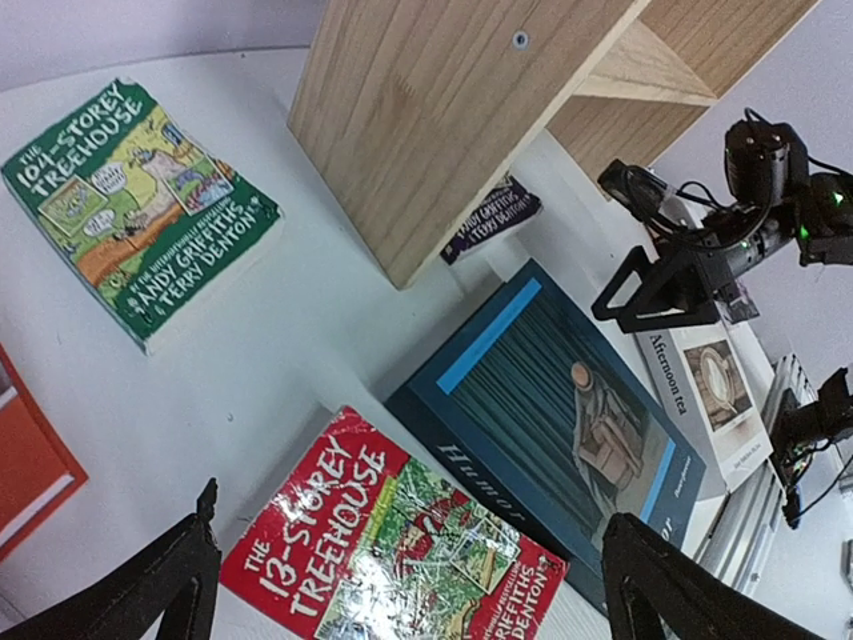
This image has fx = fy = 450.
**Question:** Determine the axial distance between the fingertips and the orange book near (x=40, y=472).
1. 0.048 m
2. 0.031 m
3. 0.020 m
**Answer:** 1. 0.048 m

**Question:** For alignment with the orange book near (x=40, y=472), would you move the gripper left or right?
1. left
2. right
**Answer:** 1. left

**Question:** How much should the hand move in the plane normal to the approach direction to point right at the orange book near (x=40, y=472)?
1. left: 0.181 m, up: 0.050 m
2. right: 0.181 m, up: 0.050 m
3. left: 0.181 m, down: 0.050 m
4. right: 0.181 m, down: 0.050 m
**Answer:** 3. left: 0.181 m, down: 0.050 m

